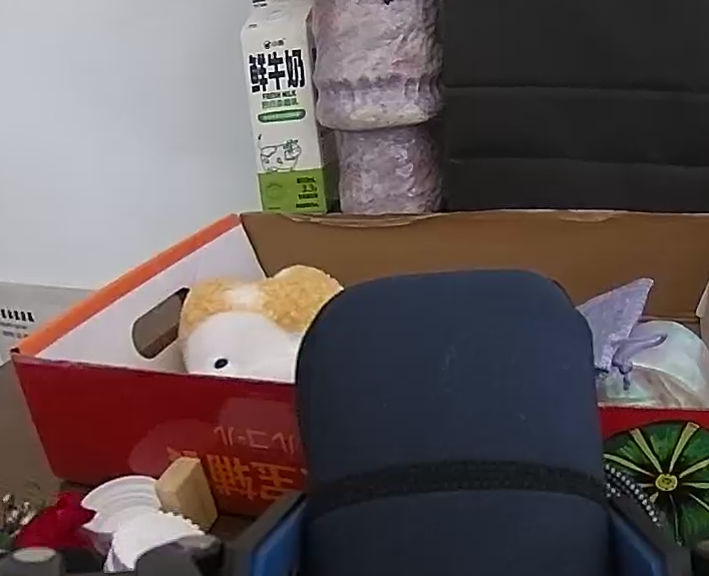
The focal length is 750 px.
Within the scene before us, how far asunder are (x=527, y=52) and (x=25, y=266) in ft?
3.168

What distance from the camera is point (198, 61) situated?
901 mm

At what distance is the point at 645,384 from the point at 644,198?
357mm

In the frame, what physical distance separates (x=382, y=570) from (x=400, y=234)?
38.0 cm

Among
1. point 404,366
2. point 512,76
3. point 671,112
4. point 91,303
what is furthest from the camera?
point 512,76

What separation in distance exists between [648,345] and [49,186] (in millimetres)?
1048

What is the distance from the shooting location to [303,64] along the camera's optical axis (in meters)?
0.731

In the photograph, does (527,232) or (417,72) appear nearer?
(527,232)

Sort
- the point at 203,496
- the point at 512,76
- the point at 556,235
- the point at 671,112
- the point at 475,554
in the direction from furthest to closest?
the point at 512,76 → the point at 671,112 → the point at 556,235 → the point at 203,496 → the point at 475,554

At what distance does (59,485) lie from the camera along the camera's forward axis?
1.161ft

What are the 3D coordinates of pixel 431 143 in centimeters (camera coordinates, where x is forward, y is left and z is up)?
(71.4, -7.3, 14.0)

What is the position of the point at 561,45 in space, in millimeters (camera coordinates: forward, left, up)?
(586, -168, 206)

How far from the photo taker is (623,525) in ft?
0.364

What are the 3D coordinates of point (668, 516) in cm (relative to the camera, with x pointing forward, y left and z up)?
(23.3, -10.7, -7.9)

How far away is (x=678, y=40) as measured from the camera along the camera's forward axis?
0.531m

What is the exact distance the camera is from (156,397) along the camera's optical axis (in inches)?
11.65

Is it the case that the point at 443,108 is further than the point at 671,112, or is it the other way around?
the point at 443,108

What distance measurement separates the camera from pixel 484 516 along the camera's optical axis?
112 mm

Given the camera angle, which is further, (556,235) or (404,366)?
(556,235)

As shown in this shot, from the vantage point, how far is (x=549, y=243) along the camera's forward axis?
44.6cm

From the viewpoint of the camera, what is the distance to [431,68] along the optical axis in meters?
0.674

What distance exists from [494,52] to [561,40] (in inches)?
2.35

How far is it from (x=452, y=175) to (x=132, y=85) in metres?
0.523
